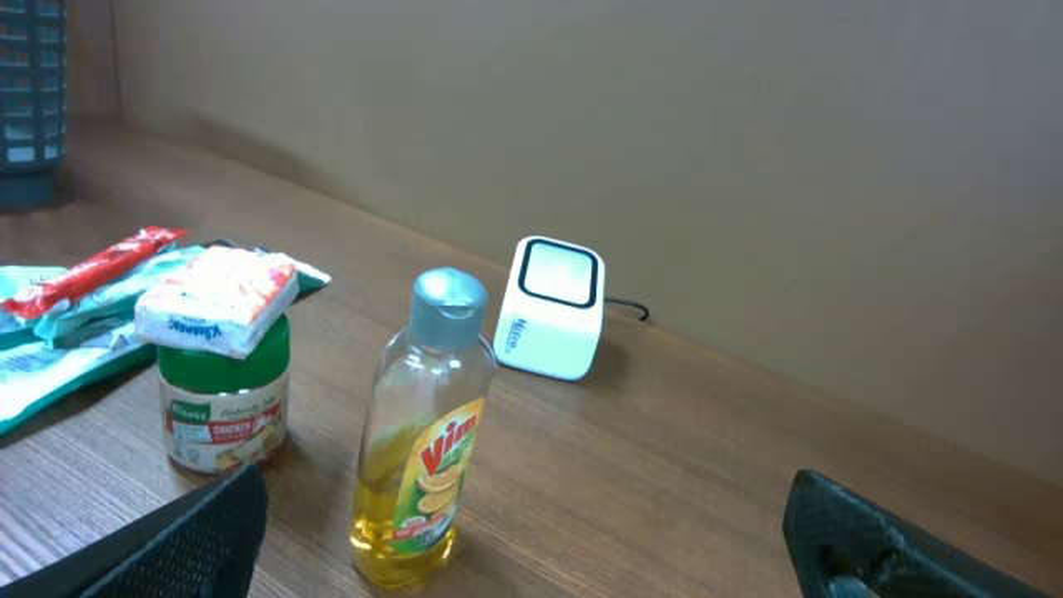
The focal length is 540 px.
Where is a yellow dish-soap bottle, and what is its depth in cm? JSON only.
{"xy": [437, 362], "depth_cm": 22.6}
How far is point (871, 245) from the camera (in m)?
0.521
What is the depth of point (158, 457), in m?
0.309
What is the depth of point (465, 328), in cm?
22.1
